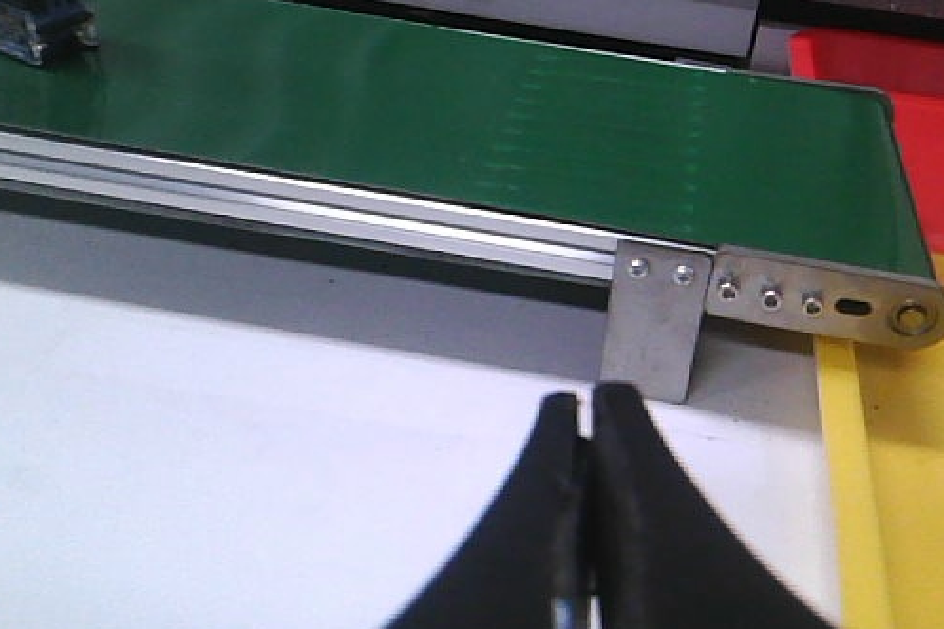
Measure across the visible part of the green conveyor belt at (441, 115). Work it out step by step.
Physical size ≈ 34.1 cm
Edge pixels: (75, 59), (907, 187)
Size in the image = √((907 - 75)² + (187 - 59)²) = 842 px
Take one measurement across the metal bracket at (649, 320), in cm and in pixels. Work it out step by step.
Physical size ≈ 3.2 cm
Edge pixels: (608, 314), (698, 327)
Size in the image = √((698 - 608)² + (327 - 314)²) = 91 px
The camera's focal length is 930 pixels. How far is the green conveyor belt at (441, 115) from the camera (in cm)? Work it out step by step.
Distance = focal length · physical size / size in the image = 930 · 34.1 / 842 = 37.7 cm
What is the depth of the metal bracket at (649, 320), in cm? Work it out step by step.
Distance = focal length · physical size / size in the image = 930 · 3.2 / 91 = 32.7 cm
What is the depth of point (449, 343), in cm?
36.7
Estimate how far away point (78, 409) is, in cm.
32.3
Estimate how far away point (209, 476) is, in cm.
30.4
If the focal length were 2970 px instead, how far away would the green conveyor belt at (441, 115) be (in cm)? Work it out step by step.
Distance = focal length · physical size / size in the image = 2970 · 34.1 / 842 = 120.3 cm
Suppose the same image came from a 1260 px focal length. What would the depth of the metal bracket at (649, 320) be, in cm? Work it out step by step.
Distance = focal length · physical size / size in the image = 1260 · 3.2 / 91 = 44.3 cm
